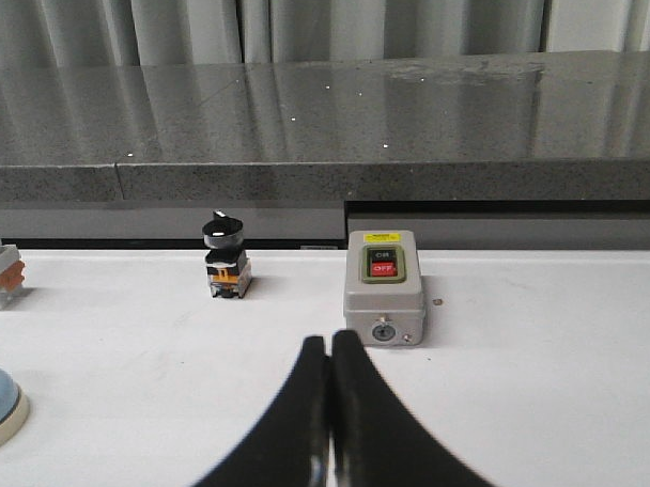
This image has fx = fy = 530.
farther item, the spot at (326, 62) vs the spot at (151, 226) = the spot at (326, 62)
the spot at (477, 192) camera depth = 19.0 inches
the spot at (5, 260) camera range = 18.2 inches
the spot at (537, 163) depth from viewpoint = 18.2 inches
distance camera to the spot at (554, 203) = 19.4 inches
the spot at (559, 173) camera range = 18.3 inches
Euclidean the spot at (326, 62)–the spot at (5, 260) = 28.7 inches
